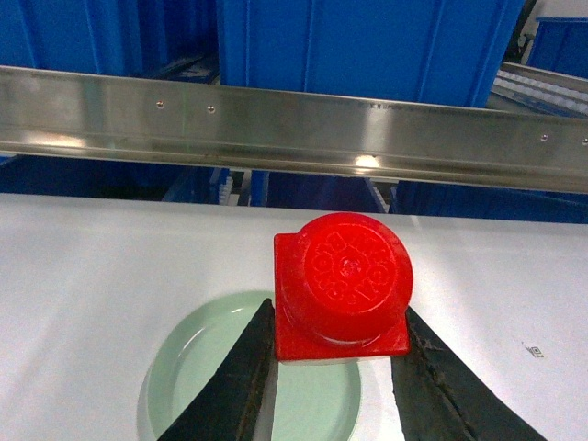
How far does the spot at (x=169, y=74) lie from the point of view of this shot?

43.4 centimetres

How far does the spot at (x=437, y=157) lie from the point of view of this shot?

45.7 centimetres

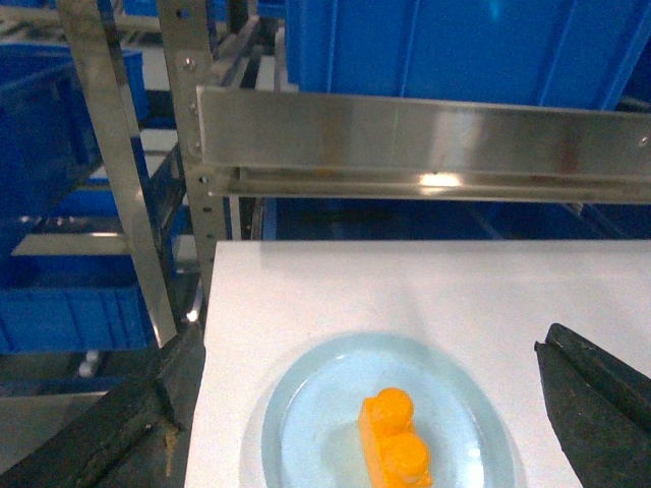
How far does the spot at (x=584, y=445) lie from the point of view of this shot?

8.7 centimetres

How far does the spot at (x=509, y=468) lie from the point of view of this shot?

29.5 centimetres

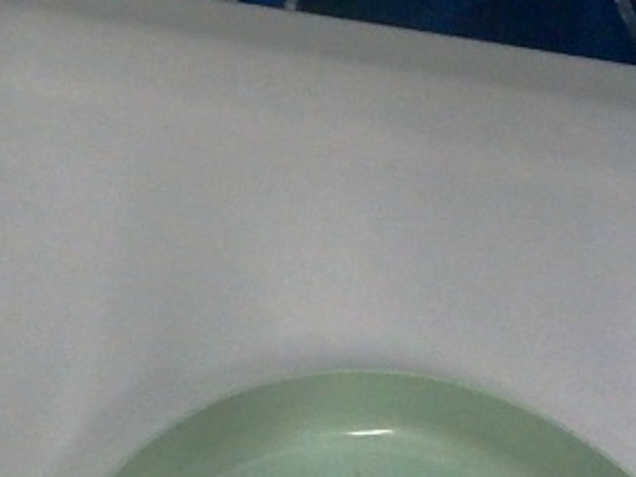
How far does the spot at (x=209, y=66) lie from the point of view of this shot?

33.6 centimetres

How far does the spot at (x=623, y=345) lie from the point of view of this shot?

29.0 centimetres

